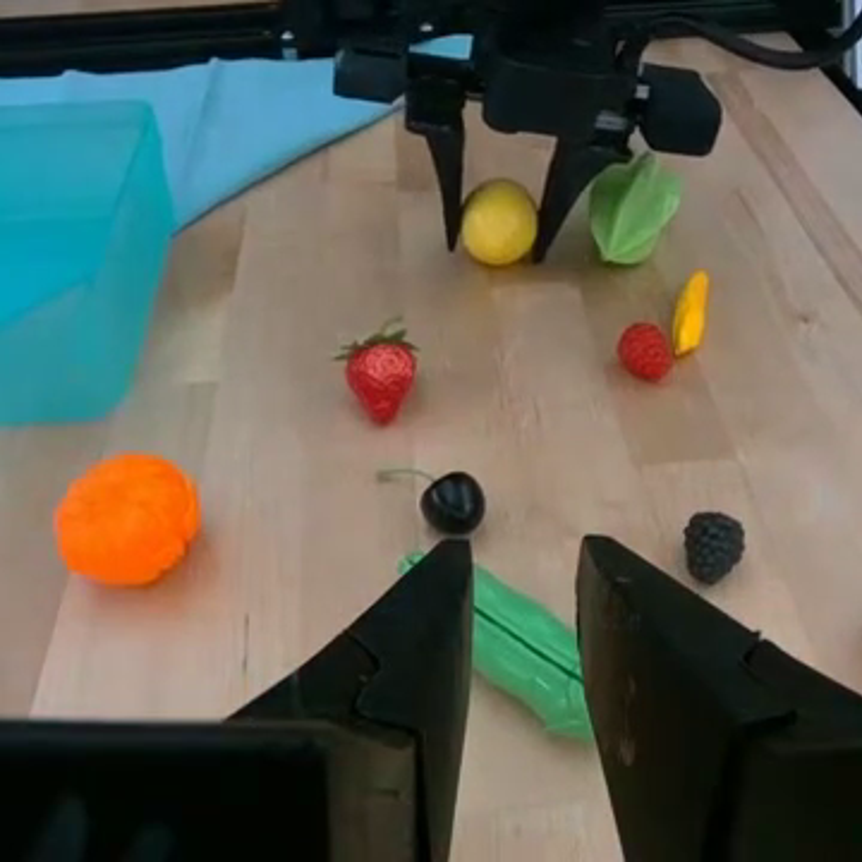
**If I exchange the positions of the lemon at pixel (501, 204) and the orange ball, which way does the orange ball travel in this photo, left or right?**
Right

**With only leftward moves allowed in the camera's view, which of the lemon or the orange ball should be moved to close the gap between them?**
The lemon

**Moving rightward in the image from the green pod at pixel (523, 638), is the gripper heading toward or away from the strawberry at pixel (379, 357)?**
Away from

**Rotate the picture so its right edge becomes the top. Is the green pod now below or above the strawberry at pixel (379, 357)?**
Above

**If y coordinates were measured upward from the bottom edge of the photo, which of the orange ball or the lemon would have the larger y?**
The lemon

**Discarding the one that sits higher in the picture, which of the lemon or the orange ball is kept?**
The orange ball

